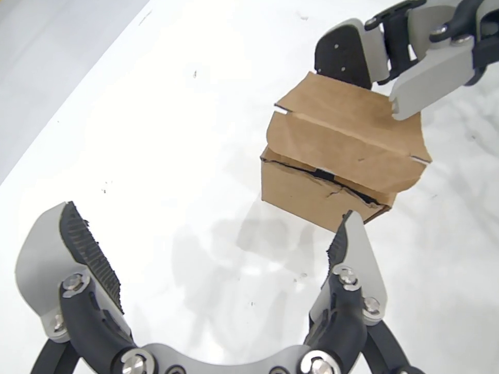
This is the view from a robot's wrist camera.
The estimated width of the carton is 8.3 centimeters.
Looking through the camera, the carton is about 13.7 centimeters away.
